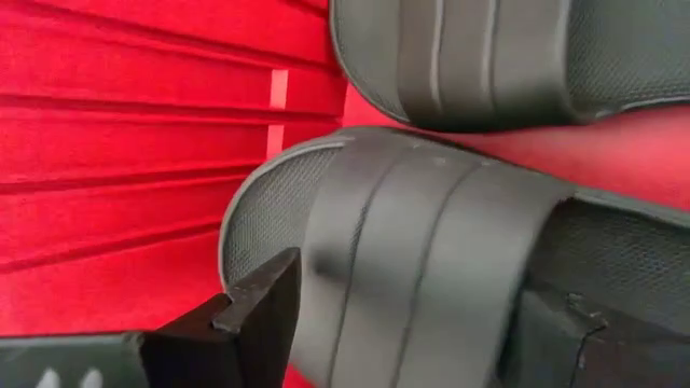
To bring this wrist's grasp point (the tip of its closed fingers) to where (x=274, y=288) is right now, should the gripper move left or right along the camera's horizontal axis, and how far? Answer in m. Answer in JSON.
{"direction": "left", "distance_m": 0.027}

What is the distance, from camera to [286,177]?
14.8 centimetres

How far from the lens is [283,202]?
14.9 cm

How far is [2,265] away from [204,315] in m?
0.125

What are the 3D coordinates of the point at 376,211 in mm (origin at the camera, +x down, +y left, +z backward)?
(4, -9, -108)

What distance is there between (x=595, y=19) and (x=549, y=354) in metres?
0.135

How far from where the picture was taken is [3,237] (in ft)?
0.433

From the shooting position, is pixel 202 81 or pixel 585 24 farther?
pixel 202 81

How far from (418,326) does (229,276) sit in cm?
9.9

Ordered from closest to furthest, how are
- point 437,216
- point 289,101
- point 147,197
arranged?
1. point 437,216
2. point 147,197
3. point 289,101

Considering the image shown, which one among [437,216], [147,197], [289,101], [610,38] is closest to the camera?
[437,216]

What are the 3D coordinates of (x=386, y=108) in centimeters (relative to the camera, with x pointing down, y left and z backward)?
(-5.4, -2.3, -21.0)

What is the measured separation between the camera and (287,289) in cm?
8.7

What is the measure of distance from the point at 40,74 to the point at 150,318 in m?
0.111

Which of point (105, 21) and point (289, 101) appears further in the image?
point (289, 101)

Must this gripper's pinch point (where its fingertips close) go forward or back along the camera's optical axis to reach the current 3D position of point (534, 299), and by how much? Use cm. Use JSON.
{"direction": "back", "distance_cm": 3.9}

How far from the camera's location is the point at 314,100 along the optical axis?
232 millimetres

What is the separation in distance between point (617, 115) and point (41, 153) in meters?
0.241

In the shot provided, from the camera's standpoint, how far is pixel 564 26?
11.2 centimetres

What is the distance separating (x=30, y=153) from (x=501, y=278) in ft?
0.556

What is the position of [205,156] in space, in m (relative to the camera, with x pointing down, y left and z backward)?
(-0.022, 0.076, -0.186)

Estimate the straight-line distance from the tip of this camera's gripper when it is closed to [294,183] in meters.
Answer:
0.055

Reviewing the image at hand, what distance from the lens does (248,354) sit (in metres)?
0.065

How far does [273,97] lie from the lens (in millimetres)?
210

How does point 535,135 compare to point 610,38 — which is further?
point 535,135

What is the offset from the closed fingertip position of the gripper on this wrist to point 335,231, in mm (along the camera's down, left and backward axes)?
(-8, 14, -4)

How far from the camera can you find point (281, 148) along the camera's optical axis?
0.730 feet
